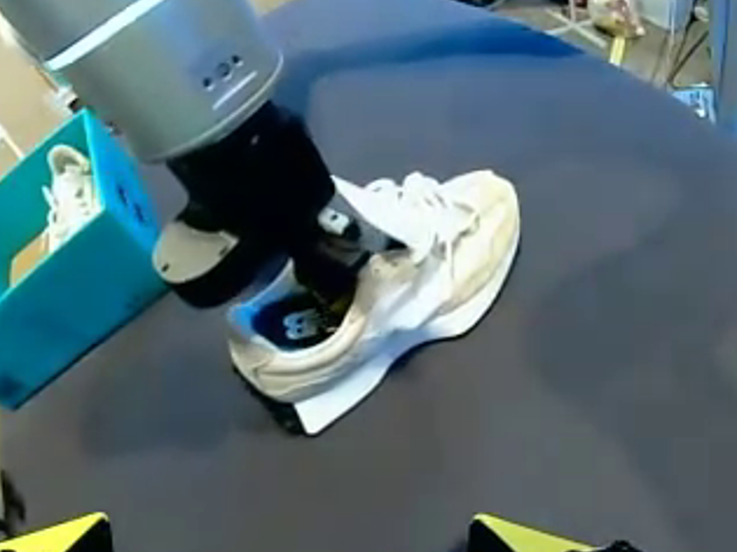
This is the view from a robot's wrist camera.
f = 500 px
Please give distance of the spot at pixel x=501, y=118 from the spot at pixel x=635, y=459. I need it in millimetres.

412mm.

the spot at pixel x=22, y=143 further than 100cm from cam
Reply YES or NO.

YES.

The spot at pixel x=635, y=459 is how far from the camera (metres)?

0.312m.

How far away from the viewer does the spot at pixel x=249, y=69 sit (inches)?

8.3in.

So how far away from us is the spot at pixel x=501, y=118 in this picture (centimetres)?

56.9cm.

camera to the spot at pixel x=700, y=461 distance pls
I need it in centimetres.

29.4cm.

